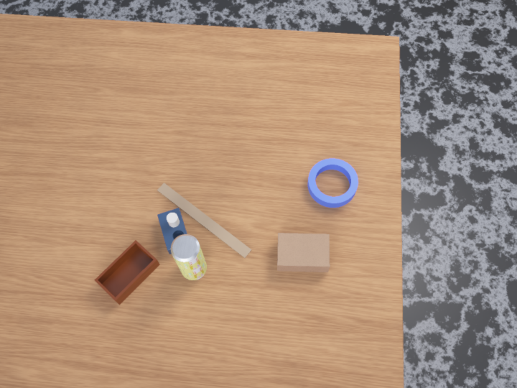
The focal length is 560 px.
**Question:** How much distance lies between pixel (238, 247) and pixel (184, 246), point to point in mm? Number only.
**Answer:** 165

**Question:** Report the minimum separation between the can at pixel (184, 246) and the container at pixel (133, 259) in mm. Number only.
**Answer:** 44

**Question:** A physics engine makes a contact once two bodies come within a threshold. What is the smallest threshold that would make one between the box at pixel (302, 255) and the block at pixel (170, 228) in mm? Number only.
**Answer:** 179

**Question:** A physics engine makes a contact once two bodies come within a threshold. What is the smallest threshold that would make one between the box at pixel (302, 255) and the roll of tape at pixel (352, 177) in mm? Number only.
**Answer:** 75

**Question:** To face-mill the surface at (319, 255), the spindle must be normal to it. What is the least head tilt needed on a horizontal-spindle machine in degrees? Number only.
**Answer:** 90

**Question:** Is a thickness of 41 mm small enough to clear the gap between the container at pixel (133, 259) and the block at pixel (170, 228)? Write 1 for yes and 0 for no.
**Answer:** 0

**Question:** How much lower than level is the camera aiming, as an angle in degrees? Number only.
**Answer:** 66

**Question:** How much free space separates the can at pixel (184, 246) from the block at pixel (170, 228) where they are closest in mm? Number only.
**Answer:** 18

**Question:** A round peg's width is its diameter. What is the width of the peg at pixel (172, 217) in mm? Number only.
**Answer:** 22

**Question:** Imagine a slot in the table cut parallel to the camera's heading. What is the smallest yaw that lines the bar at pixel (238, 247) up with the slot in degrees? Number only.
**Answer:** 48

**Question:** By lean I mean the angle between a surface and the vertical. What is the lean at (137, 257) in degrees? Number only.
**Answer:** 90

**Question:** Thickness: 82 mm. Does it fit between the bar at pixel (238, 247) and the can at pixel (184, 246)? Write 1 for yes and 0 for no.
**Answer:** 0

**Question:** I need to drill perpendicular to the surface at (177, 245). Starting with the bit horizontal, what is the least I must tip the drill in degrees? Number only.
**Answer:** 89

